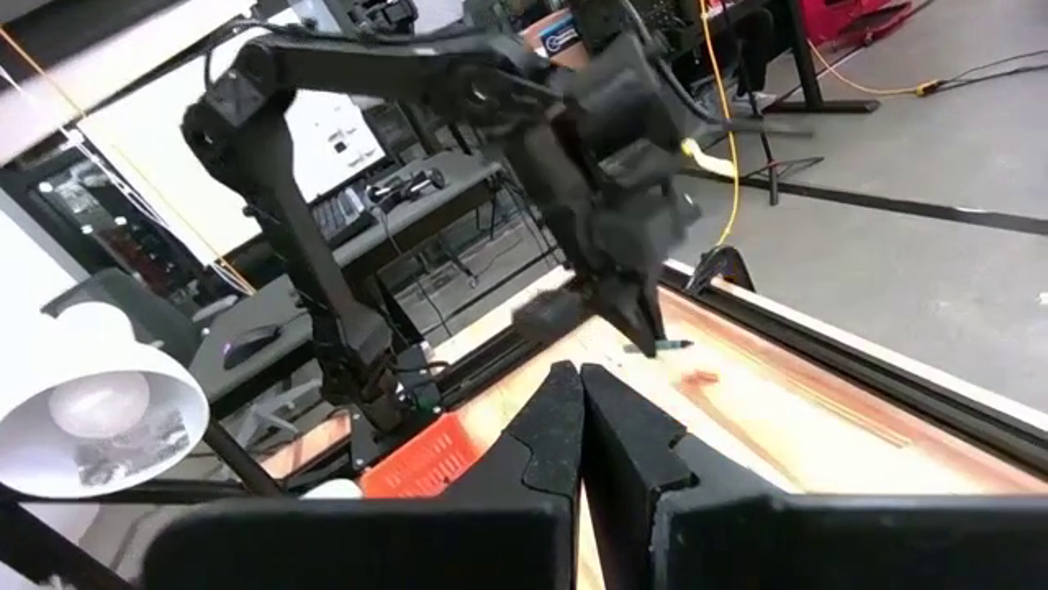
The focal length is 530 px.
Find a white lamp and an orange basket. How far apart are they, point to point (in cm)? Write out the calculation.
White lamp: pixel (103, 402), depth ≈ 39.6 cm
Orange basket: pixel (434, 458), depth ≈ 54.3 cm
Gap across the image ≈ 23.9 cm
Depth gap = 54.3 - 39.6 = 14.7 cm
Distance = sqrt(gap across the image^2 + depth gap^2) = sqrt(23.9^2 + 14.7^2) = 28.1 cm
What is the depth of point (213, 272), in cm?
285.4
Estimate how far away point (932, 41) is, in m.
2.970
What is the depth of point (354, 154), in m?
2.895
